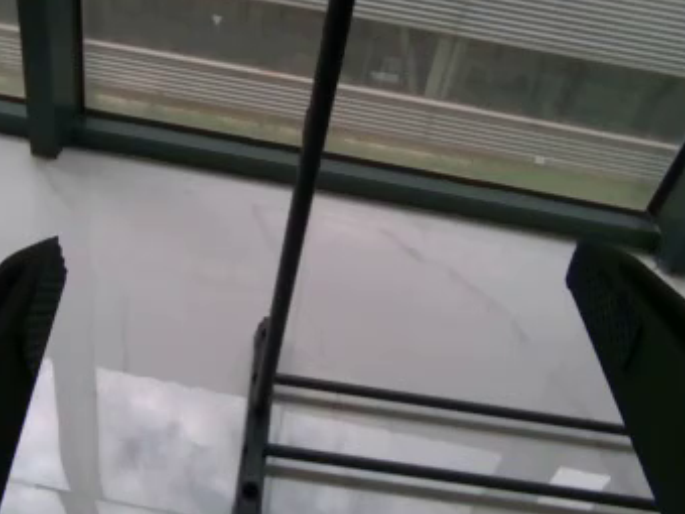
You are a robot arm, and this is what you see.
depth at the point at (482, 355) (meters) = 1.206
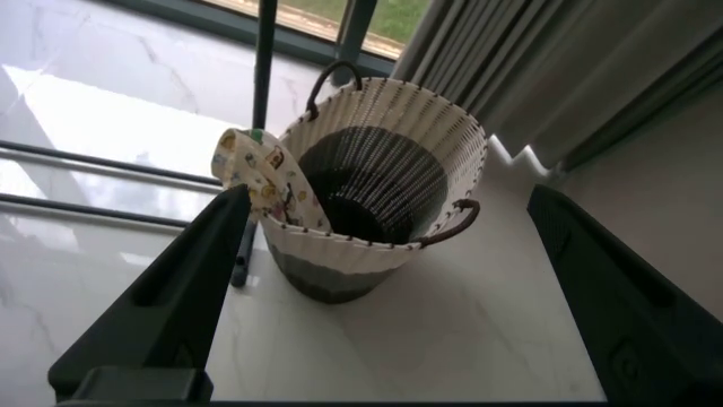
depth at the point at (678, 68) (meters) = 1.090
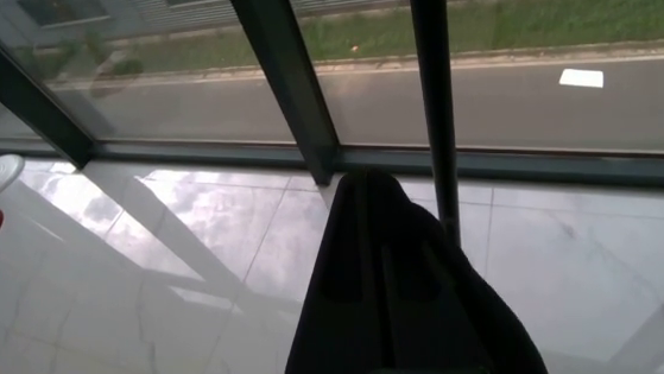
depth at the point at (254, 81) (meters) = 1.356
